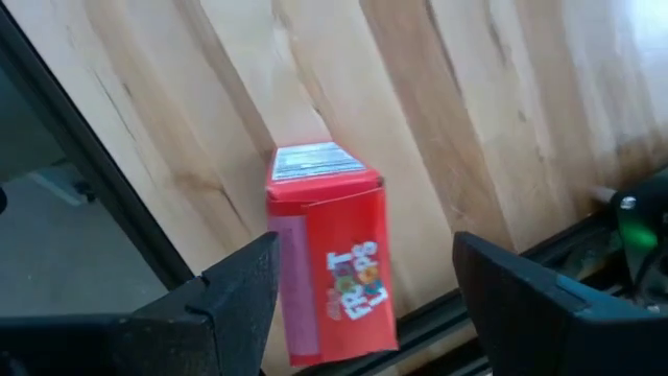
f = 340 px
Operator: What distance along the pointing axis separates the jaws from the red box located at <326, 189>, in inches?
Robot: That'd be 0.5 inches.
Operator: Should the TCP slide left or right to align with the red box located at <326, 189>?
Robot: Left, that's it.
